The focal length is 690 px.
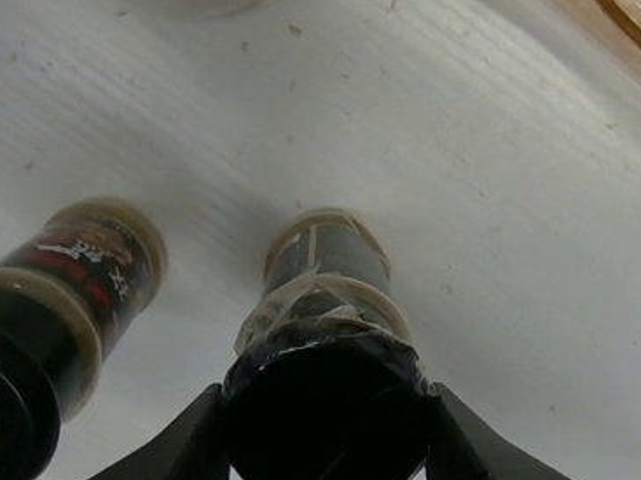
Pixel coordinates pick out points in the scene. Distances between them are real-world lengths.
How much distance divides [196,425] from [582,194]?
0.15 metres

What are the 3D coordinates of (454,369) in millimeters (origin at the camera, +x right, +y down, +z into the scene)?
(47, 45, 236)

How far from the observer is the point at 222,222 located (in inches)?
8.77

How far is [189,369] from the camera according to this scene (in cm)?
23.7

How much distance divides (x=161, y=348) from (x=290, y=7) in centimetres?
11.8

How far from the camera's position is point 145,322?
23.2 cm

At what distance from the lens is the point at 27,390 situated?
126 mm

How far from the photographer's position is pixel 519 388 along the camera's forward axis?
0.24 meters

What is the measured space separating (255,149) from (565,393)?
0.450ft

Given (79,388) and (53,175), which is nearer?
(79,388)

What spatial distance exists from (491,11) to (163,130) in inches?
4.09

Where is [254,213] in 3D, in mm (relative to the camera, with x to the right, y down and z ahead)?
(-21, -8, 222)

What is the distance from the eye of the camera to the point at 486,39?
0.680 ft

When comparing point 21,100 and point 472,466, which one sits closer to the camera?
point 472,466

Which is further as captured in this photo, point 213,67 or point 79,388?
point 213,67

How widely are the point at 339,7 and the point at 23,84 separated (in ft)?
0.32

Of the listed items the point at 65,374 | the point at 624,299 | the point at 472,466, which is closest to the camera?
the point at 472,466

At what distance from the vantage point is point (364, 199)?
220 millimetres

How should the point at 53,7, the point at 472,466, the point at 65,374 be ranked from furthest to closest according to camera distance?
1. the point at 53,7
2. the point at 65,374
3. the point at 472,466

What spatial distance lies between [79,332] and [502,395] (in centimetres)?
15.1

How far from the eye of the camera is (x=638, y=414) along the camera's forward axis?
0.24m

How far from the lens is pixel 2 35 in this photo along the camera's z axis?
0.21 metres

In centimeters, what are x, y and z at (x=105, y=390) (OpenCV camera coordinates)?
(-7.6, 5.3, 24.0)
